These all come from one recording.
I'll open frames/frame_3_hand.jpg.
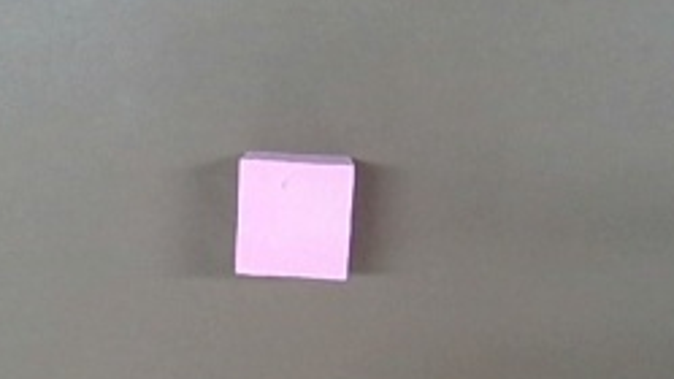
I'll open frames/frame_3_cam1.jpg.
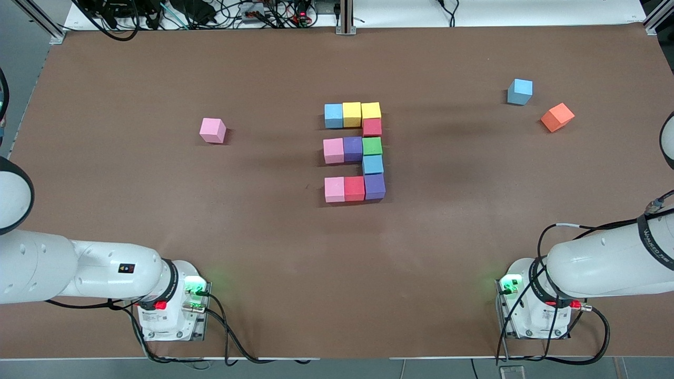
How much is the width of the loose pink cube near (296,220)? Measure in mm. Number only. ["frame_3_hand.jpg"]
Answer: 62
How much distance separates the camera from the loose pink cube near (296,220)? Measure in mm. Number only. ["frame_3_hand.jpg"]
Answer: 557
